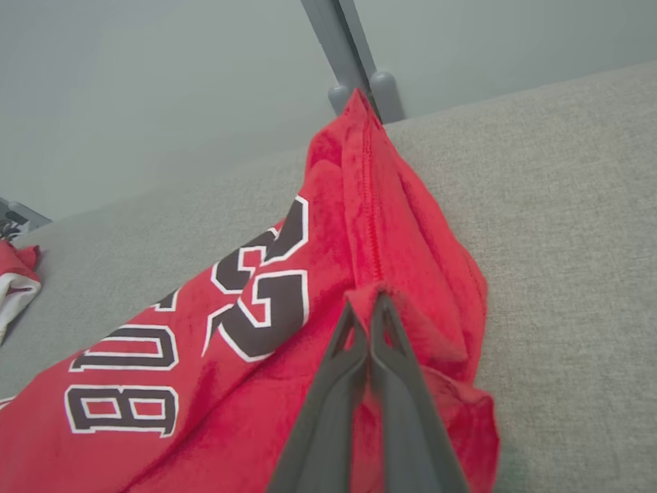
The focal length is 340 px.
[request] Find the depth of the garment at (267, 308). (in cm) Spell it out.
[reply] Sixteen centimetres
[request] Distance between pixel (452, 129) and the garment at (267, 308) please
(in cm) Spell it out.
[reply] Eighteen centimetres
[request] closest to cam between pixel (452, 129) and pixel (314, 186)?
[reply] Pixel (314, 186)
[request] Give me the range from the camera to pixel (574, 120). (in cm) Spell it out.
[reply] Twenty centimetres
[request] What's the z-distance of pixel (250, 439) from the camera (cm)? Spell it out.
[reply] Fifteen centimetres
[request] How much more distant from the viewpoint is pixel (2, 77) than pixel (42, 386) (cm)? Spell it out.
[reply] Forty-two centimetres
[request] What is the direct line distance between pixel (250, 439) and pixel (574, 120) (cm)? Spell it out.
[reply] Twenty-six centimetres
